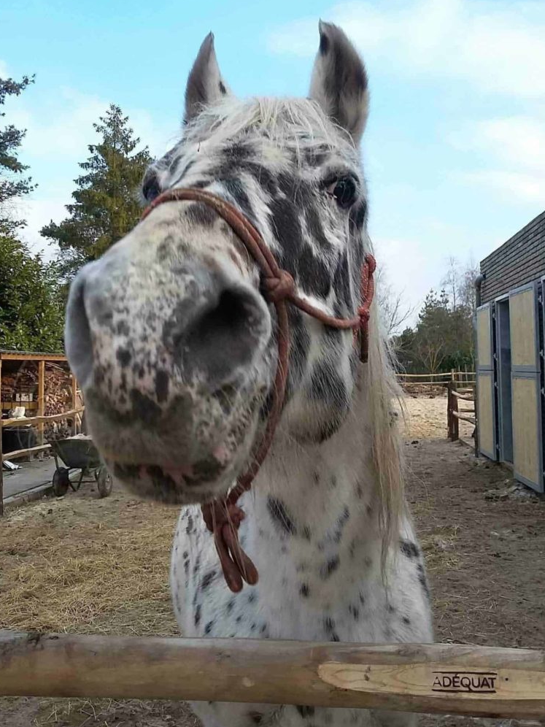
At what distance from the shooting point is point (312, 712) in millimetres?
1788

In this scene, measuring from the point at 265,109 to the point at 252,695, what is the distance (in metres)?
1.46

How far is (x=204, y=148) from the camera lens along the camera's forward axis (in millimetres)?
1439

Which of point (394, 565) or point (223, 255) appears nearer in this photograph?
point (223, 255)

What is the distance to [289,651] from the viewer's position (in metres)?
1.50

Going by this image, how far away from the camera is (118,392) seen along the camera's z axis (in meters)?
0.94

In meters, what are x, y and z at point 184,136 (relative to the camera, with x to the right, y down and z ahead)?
(-0.24, -0.63, 1.68)

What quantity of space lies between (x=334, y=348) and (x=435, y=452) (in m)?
12.5

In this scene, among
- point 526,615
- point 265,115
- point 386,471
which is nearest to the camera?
point 265,115

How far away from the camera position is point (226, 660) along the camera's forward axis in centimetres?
150

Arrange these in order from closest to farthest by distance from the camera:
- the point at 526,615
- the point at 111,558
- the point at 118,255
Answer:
the point at 118,255
the point at 526,615
the point at 111,558

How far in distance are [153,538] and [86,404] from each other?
20.5 ft

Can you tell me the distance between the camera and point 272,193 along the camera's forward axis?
1369 millimetres

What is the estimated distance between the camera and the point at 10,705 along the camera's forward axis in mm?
3766

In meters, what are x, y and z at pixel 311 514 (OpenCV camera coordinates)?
(0.11, 0.44, 1.78)

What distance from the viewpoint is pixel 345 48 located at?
182 centimetres

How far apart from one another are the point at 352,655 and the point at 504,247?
1034cm

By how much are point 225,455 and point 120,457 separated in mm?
177

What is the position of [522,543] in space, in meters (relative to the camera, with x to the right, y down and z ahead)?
(2.69, 1.94, 6.56)

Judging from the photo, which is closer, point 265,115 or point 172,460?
point 172,460

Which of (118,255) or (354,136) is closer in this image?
(118,255)

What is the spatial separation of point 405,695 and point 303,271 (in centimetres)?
102

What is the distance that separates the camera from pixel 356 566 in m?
1.81
